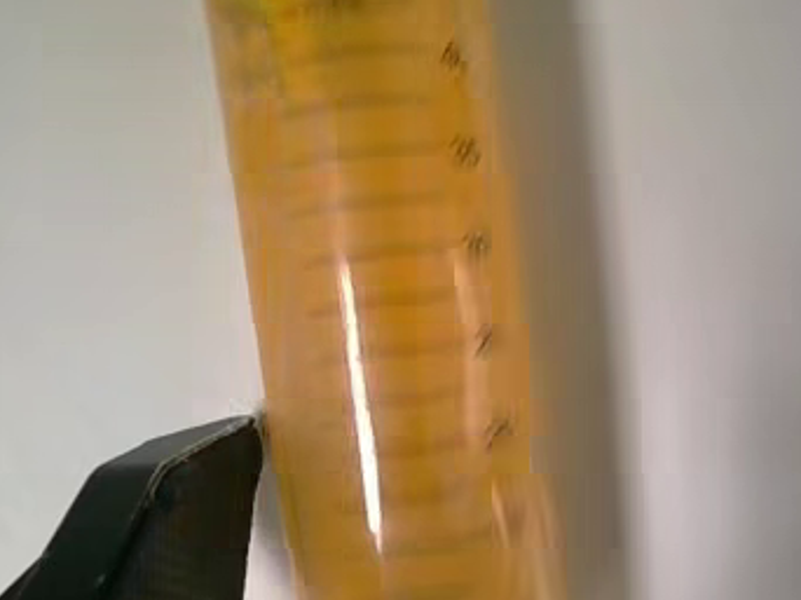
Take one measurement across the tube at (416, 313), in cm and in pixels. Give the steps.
Actual size ≈ 2.9 cm
Opposite edges: (256, 331), (524, 302)
Size in pixels = √((524 − 256)² + (331 − 302)²) = 270 px
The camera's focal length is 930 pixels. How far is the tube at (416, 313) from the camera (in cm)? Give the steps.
Distance from the camera = focal length × actual size ÷ size in pixels = 930 × 2.9 ÷ 270 = 10.0 cm
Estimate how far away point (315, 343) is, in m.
0.096
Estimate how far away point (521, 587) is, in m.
0.101
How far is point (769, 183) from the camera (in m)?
0.114
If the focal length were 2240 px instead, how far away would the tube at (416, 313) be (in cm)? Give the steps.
Distance from the camera = focal length × actual size ÷ size in pixels = 2240 × 2.9 ÷ 270 = 24.1 cm
